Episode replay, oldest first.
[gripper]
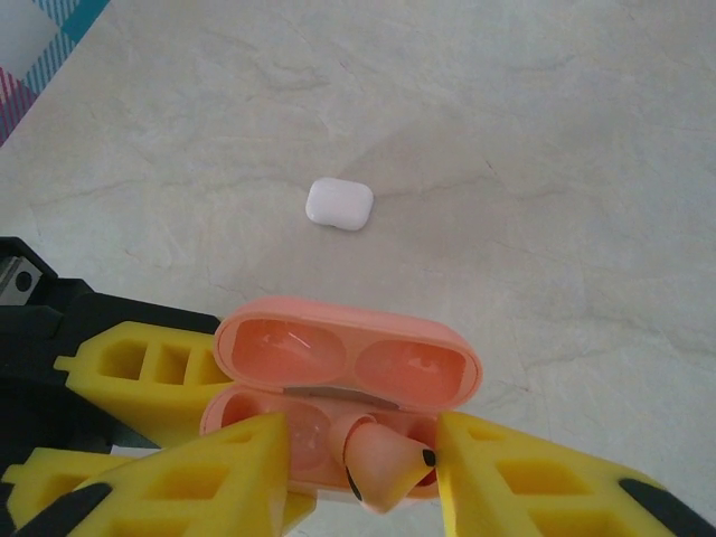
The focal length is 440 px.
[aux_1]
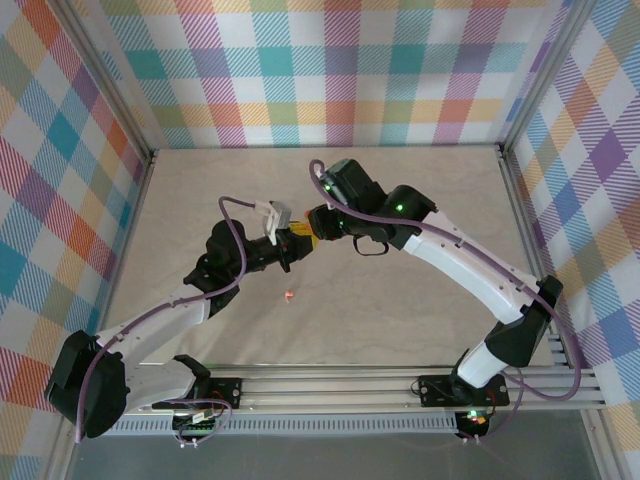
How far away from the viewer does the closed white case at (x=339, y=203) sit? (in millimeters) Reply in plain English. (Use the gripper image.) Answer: The closed white case at (x=339, y=203) is at a depth of 398 millimetres.
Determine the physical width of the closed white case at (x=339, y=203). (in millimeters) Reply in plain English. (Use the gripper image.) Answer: Measured across, the closed white case at (x=339, y=203) comes to 60 millimetres.
